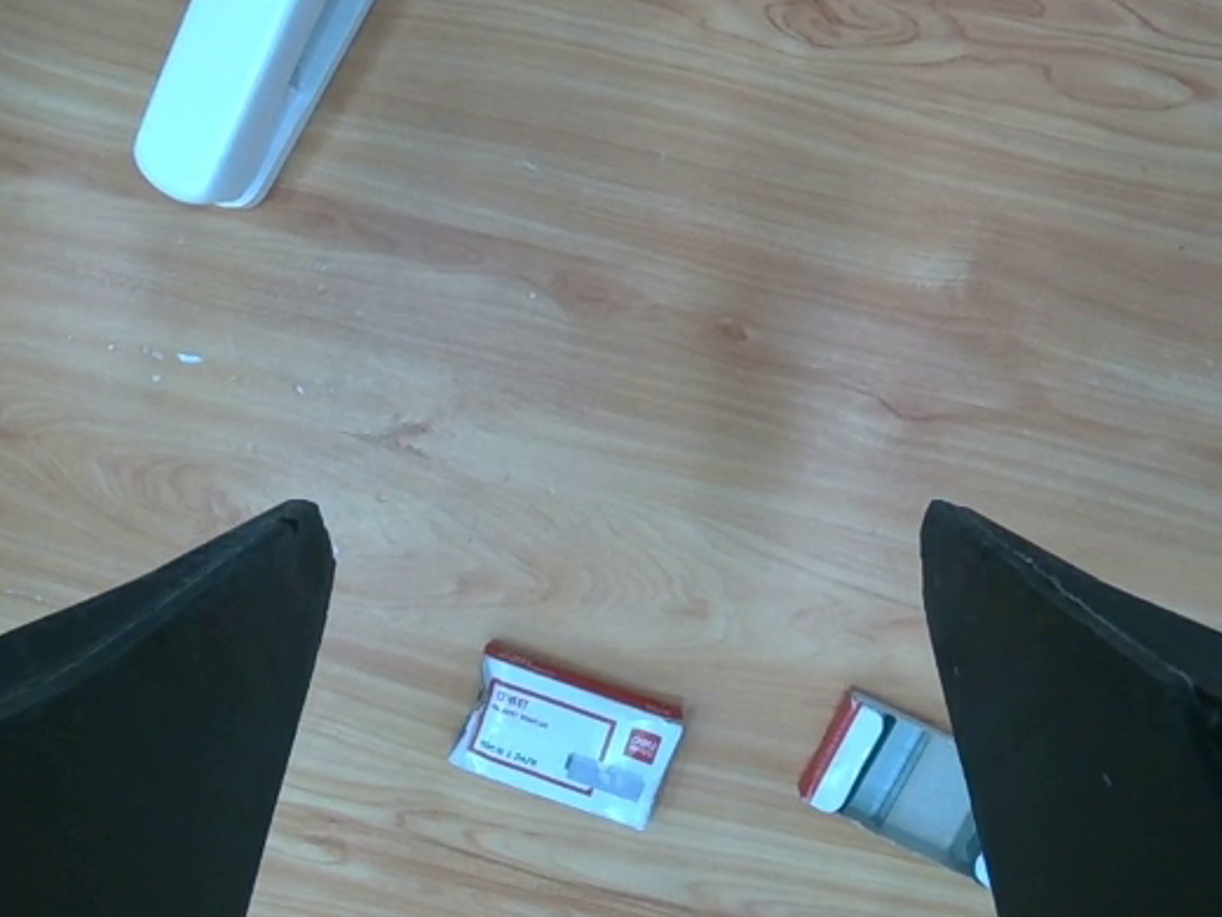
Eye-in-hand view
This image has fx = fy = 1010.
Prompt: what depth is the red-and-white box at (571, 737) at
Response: Close to 322 millimetres.

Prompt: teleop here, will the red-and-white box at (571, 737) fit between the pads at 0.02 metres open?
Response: No

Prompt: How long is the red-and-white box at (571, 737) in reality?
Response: It's about 65 millimetres long.

